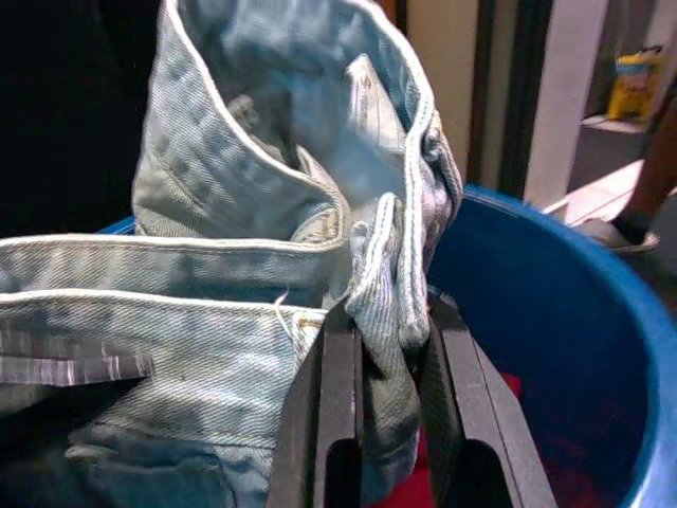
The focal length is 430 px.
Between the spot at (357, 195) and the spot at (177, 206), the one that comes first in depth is the spot at (357, 195).
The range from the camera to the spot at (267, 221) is 16.3 cm.
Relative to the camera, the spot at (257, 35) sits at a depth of 14.9 cm.
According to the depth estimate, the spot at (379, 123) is 12.5 cm from the camera.
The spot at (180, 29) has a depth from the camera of 14.3 cm.
